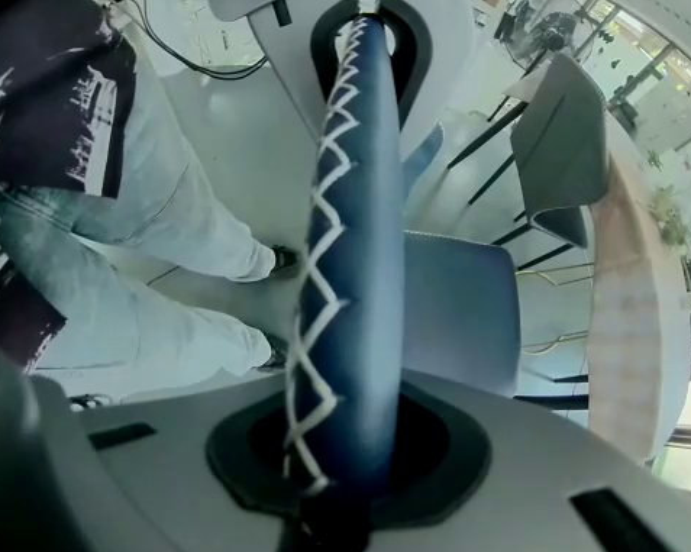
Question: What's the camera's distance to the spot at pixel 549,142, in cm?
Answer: 40.8 cm

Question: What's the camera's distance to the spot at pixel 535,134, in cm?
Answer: 46.8 cm

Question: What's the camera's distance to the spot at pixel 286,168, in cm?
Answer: 96.8 cm

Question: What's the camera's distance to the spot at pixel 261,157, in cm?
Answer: 96.9 cm

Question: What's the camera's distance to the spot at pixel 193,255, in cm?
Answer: 43.7 cm

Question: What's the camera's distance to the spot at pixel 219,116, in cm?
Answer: 100.2 cm

